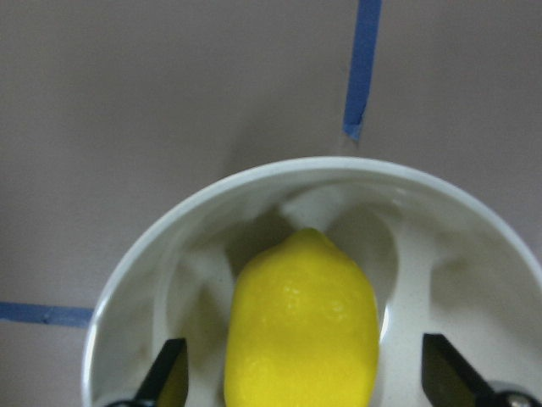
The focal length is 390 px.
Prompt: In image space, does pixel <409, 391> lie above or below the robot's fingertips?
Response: below

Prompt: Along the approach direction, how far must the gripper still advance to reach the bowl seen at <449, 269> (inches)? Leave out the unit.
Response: 1.1

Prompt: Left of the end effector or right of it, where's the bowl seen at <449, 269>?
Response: right

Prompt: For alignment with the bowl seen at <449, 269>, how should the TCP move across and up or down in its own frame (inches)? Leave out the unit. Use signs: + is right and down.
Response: [2.8, -1.0]

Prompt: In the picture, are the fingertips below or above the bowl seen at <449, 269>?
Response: below

